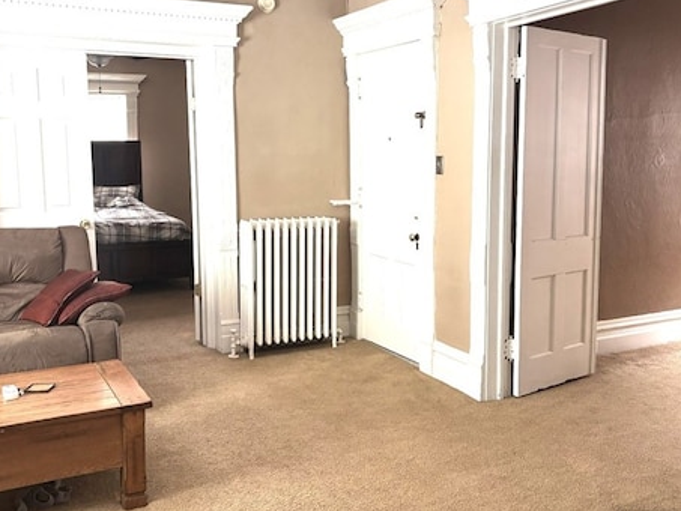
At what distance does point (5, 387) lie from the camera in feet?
9.51

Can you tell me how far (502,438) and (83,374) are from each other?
1.93 meters

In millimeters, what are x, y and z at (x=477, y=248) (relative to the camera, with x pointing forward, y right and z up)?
(4078, 753, 38)

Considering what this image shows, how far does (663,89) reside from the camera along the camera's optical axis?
5.01 metres

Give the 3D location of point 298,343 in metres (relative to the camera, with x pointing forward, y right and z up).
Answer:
(5.24, -0.30, -0.62)

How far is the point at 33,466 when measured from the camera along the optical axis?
2.68 metres

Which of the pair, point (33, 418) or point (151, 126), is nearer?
point (33, 418)

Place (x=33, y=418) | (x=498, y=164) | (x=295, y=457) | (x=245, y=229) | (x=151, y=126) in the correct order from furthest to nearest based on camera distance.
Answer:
(x=151, y=126) → (x=245, y=229) → (x=498, y=164) → (x=295, y=457) → (x=33, y=418)

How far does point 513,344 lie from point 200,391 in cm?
178

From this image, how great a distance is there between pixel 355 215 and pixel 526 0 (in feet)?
7.01

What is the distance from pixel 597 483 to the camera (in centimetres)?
306

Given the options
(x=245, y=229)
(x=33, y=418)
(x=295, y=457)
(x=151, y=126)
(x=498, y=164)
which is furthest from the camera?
(x=151, y=126)

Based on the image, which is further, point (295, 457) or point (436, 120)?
point (436, 120)

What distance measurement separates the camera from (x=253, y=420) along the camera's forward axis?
380 cm

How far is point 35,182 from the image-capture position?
15.1ft

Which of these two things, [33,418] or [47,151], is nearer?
[33,418]

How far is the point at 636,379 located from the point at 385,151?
2107 mm

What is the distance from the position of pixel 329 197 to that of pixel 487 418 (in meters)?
2.12

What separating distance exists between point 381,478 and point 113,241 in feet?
14.7

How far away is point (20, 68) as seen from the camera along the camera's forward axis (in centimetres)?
447

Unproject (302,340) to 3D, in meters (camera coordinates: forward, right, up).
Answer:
(5.13, -0.26, -0.58)

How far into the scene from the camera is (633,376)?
4481 millimetres

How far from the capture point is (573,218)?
426 centimetres
